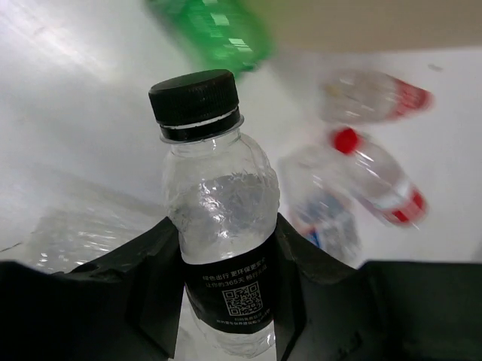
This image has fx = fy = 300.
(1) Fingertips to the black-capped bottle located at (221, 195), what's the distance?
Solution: Distance is 0.05 m.
